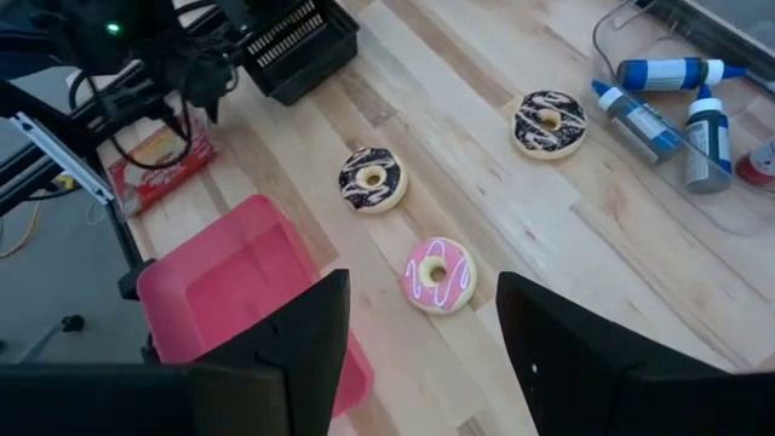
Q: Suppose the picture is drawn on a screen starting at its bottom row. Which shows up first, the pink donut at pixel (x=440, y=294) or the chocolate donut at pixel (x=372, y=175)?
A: the pink donut
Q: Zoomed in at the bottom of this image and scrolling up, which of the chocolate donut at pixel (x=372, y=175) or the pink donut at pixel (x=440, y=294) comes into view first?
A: the pink donut
